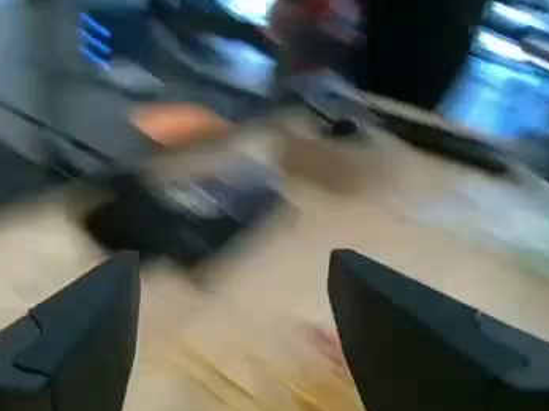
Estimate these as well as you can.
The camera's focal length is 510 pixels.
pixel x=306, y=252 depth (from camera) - 18.9 inches
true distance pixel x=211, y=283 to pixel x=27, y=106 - 116.6 inches
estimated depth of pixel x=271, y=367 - 13.7 inches
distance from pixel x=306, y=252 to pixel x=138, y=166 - 8.6 inches
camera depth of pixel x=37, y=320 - 2.7 inches
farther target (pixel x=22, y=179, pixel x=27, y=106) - pixel x=27, y=106
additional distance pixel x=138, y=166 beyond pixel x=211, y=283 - 5.9 inches
